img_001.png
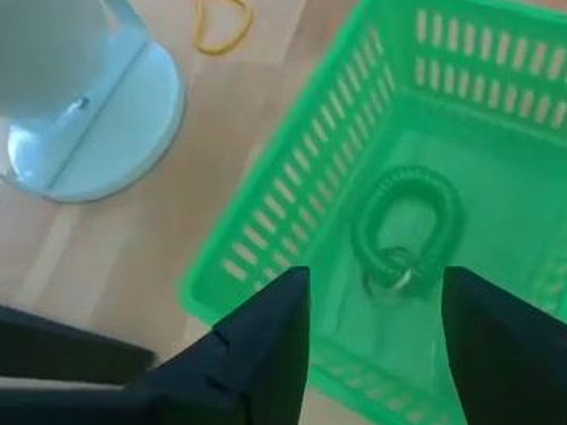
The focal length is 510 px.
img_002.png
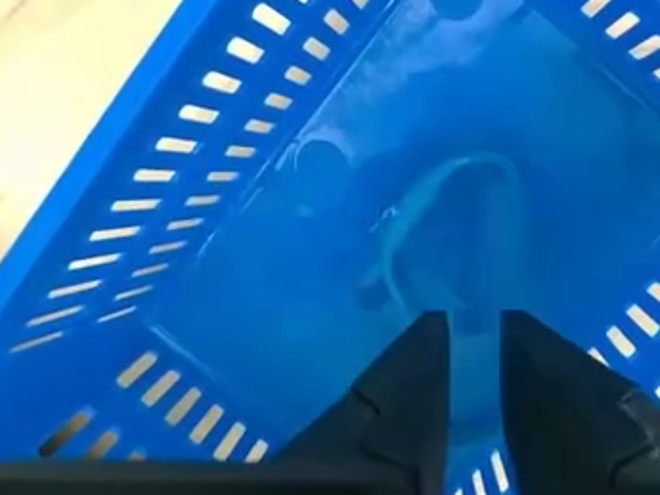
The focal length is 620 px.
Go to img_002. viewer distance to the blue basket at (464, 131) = 14.1 cm.
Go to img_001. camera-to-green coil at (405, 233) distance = 21.1 cm.
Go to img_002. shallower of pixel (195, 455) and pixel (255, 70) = Pixel (255, 70).
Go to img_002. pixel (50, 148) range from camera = 16.3 cm.
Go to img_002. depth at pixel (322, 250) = 15.2 cm.
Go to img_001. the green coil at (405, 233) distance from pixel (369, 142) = 4.7 cm.
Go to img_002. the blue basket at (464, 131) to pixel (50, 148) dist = 10.2 cm.
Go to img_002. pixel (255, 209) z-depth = 15.2 cm.
